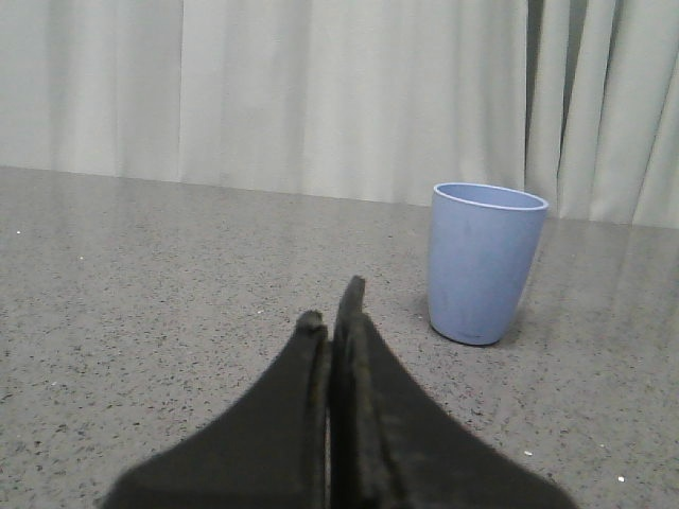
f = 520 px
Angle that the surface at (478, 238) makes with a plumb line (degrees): 6 deg
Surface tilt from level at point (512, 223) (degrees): 83 deg
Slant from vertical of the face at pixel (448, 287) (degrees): 9 deg
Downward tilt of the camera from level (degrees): 19 deg
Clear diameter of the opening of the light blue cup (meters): 0.07 m
